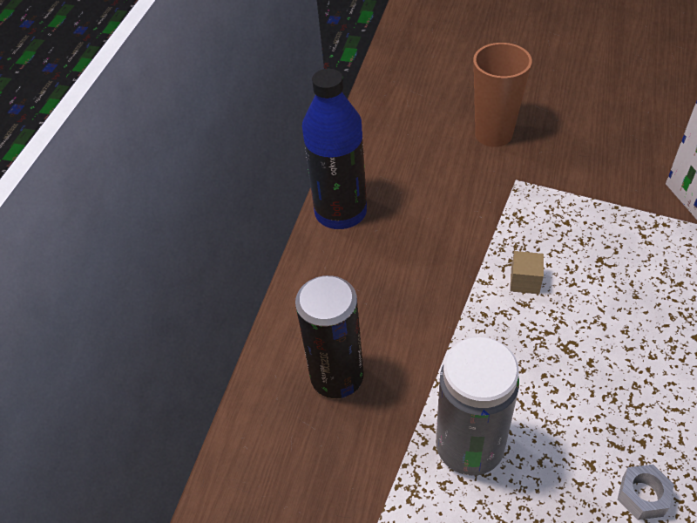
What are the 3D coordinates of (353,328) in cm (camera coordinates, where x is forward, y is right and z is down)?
(65.5, 0.4, 5.8)

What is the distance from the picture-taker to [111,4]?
8.301 ft

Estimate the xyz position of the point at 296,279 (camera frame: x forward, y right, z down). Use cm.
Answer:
(82.9, -5.7, 2.0)

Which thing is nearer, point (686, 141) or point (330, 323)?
point (330, 323)

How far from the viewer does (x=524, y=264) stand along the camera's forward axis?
78.1 cm

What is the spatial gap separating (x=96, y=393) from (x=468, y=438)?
50.7 centimetres

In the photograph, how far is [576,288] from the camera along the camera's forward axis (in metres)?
0.795

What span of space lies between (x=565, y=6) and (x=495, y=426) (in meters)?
0.757

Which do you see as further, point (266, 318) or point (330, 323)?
point (266, 318)

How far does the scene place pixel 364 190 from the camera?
0.853 metres

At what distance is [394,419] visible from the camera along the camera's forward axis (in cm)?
71.6

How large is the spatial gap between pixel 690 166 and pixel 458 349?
1.347 ft

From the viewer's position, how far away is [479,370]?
58.2cm

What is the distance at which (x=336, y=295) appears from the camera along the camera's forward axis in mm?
645

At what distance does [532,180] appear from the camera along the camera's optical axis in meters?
0.901

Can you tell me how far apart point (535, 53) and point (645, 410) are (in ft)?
1.820

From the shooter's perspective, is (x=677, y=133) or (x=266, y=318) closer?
(x=266, y=318)
